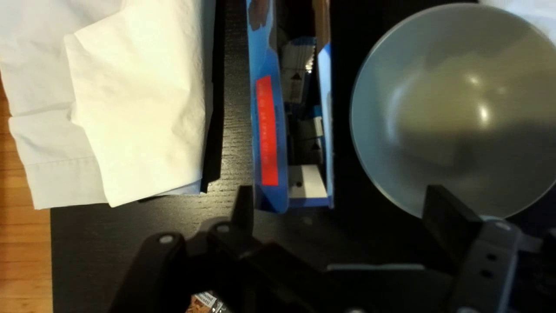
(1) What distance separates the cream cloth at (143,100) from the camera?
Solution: I'd say 27.1 cm.
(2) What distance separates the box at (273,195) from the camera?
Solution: I'd say 14.0 cm.
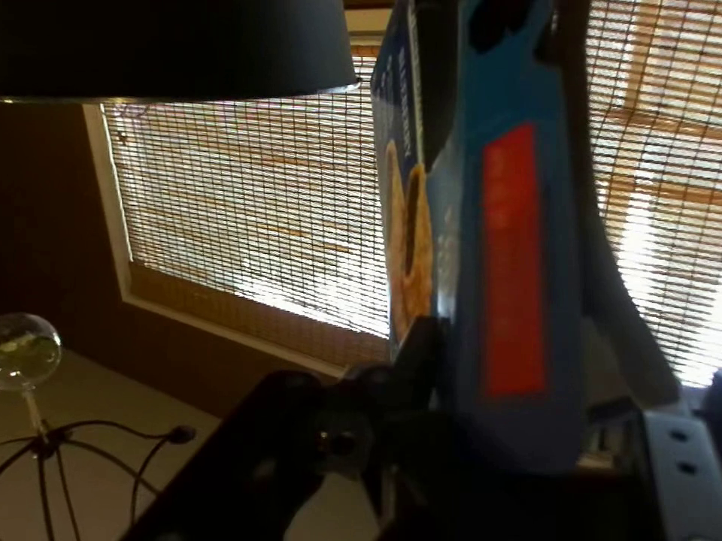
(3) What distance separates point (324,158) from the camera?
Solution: I'd say 157.9 cm.
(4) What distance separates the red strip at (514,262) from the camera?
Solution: I'd say 10.3 cm.
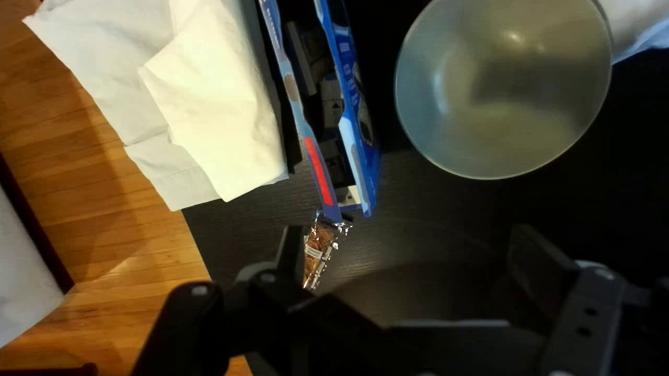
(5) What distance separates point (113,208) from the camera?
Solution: I'd say 132.9 cm.
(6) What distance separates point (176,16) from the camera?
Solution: I'd say 35.9 cm.
